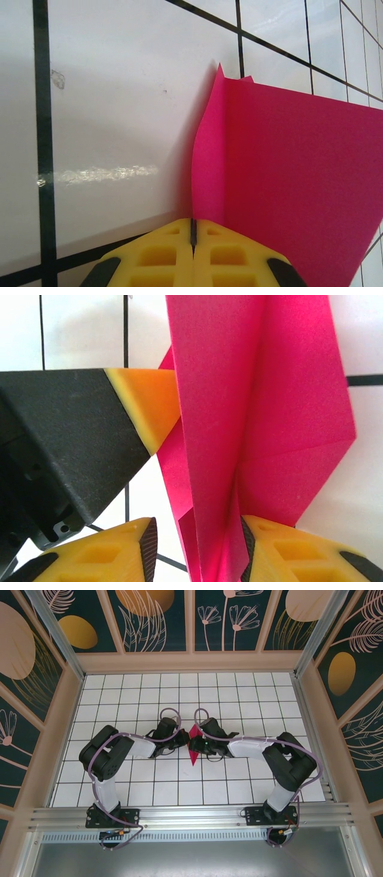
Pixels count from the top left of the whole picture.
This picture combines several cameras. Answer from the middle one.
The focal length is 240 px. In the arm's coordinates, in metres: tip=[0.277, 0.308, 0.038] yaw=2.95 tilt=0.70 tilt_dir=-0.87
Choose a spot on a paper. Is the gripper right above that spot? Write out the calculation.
Paper: at (257, 403)
Spot straight below the gripper: (227, 508)
Error right in the picture ~ 0.018 m
Error up in the picture ~ 0.049 m
Picture right, in the arm's axes = (cos(yaw), sin(yaw)) = (cos(2.95), sin(2.95)) = (-0.982, 0.190)
Picture up, in the arm's axes = (-sin(yaw), cos(yaw)) = (-0.190, -0.982)
Move = error right * picture right + error up * picture up = 0.018 * (-0.982, 0.190) + 0.049 * (-0.190, -0.982) = (-0.027, -0.045) m
Target = tip + move = (0.277, 0.308) + (-0.027, -0.045) = (0.250, 0.263) m
Distance to move = sqrt((-0.027)**2 + (-0.045)**2) = 0.052 m
Lined up (within 0.02 m)? 0.052 >= 0.02, so no
